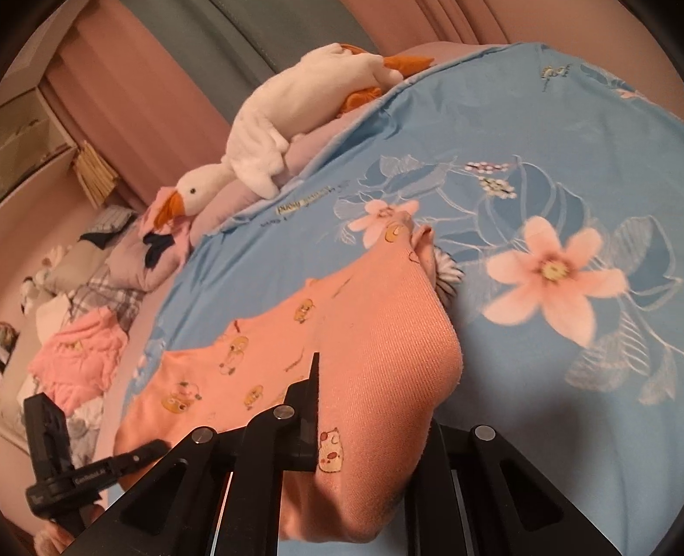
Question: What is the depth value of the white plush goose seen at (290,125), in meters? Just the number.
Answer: 0.575

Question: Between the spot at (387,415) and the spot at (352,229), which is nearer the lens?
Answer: spot at (387,415)

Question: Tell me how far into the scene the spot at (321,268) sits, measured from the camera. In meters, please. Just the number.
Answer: 0.301

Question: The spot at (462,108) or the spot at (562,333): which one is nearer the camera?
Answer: spot at (562,333)

